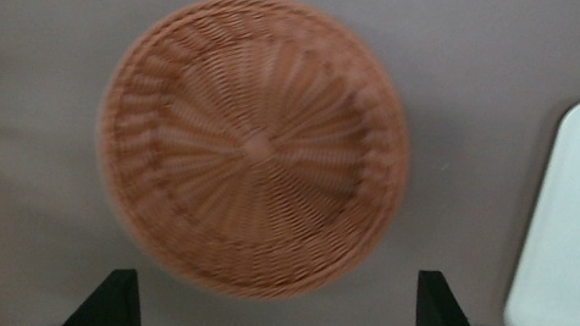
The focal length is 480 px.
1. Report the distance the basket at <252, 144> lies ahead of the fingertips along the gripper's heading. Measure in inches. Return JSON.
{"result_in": 12.7}
